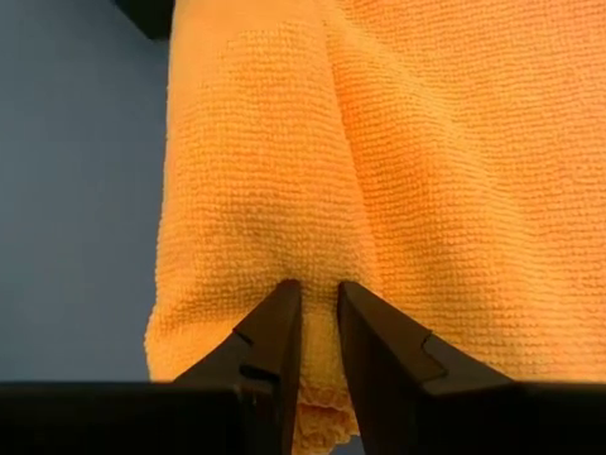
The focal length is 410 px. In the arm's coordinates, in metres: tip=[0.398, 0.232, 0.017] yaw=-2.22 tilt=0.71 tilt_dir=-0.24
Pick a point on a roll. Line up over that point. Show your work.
Roll: pixel (313, 273)
Spot straight below the gripper: (317, 299)
Offset right in the image ≈ 0.000 m
Offset up in the image ≈ 0.006 m
Image right, in the arm's axes = (cos(yaw), sin(yaw)) = (cos(-2.22), sin(-2.22)) = (-0.605, -0.797)
Image up, in the arm's axes = (-sin(yaw), cos(yaw)) = (0.797, -0.605)
Move = offset right × image right + offset up × image up = 0.000 × (-0.605, -0.797) + 0.006 × (0.797, -0.605) = (0.005, -0.004) m
Target = tip + move = (0.398, 0.232) + (0.005, -0.004) = (0.403, 0.228) m
Distance to move = √(0.005² + (-0.004)²) = 0.006 m
Already lined up (within 0.02 m)? 0.006 < 0.02, so yes
